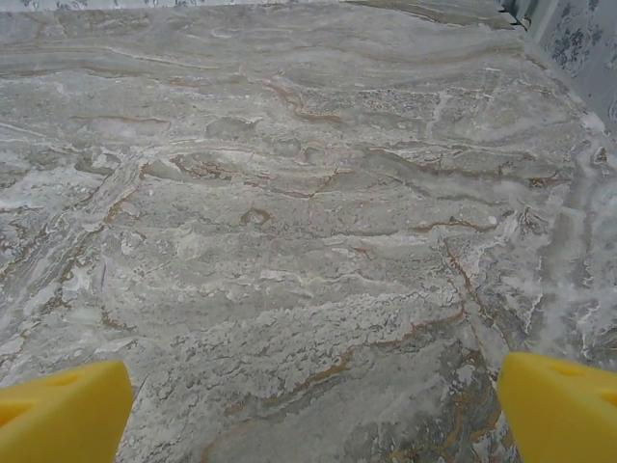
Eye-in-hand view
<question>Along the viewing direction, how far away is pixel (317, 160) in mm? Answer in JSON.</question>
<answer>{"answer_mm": 218}</answer>
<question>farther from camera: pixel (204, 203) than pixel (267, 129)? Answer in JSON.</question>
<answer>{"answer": false}</answer>
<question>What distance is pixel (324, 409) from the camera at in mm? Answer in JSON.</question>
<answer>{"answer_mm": 138}</answer>
